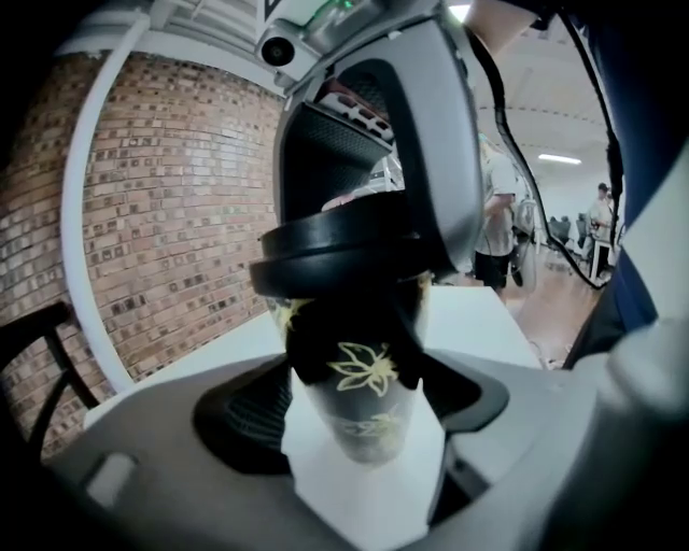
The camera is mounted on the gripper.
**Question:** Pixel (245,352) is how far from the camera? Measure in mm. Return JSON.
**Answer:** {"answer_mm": 276}

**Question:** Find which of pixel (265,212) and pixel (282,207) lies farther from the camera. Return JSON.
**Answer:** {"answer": "pixel (265,212)"}

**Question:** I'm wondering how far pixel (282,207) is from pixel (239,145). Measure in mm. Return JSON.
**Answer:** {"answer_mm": 1289}

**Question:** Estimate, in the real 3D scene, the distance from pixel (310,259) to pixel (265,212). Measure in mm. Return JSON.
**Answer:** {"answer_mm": 1257}

